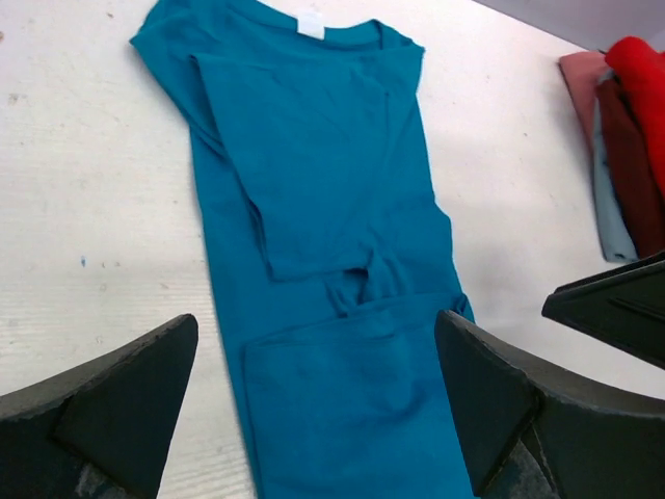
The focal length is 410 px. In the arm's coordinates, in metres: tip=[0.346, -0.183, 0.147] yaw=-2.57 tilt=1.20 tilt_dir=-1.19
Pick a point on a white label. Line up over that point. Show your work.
White label: at (310, 21)
Spot straight below the gripper: (231, 347)
Gap right in the image ≈ 0.048 m
Gap up in the image ≈ 0.296 m
Image right, in the arm's axes = (cos(yaw), sin(yaw)) = (cos(-2.57), sin(-2.57)) = (-0.841, -0.541)
Image up, in the arm's axes = (-sin(yaw), cos(yaw)) = (0.541, -0.841)
Move = gap right × image right + gap up × image up = 0.048 × (-0.841, -0.541) + 0.296 × (0.541, -0.841) = (0.120, -0.275) m
Goal = tip + move = (0.346, -0.183) + (0.120, -0.275) = (0.466, -0.458) m
Length of the move = √(0.120² + (-0.275)²) = 0.300 m
Lined up already (within 0.02 m)? 0.300 ≥ 0.02, so no
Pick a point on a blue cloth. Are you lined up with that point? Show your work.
Blue cloth: at (328, 241)
Spot straight below the gripper: (231, 347)
Gap right in the image ≈ 0.066 m
Gap up in the image ≈ 0.081 m
Image right, in the arm's axes = (cos(yaw), sin(yaw)) = (cos(-2.57), sin(-2.57)) = (-0.841, -0.541)
Image up, in the arm's axes = (-sin(yaw), cos(yaw)) = (0.541, -0.841)
Move = gap right × image right + gap up × image up = 0.066 × (-0.841, -0.541) + 0.081 × (0.541, -0.841) = (-0.012, -0.104) m
Goal = tip + move = (0.346, -0.183) + (-0.012, -0.104) = (0.334, -0.287) m
Length of the move = √((-0.012)² + (-0.104)²) = 0.105 m
Lined up (within 0.02 m)? 0.105 ≥ 0.02, so no
